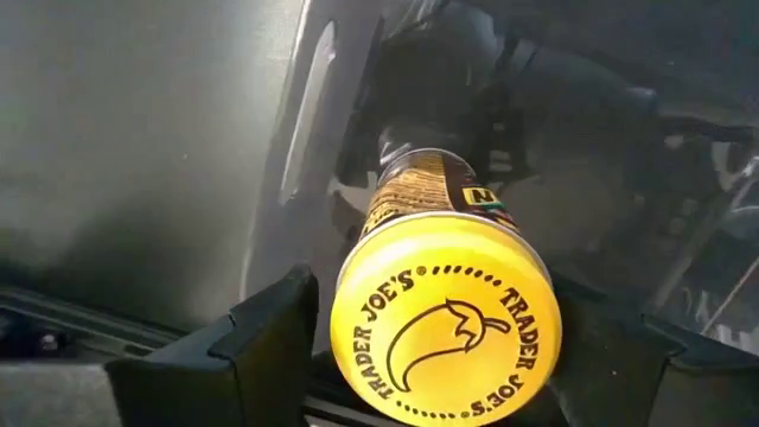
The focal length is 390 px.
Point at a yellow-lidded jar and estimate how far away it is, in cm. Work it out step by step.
Position in the image: (445, 326)
Endpoints: (349, 254), (560, 346)
Apparent span = sqrt((560 - 349)^2 + (346 - 254)^2) = 230 px
Real span ≈ 4.8 cm
Distance = focal length * real span / apparent span = 390 * 4.8 / 230 = 8.1 cm
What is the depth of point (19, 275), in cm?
22.0
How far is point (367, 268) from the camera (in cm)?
7.6
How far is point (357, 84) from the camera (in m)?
0.17
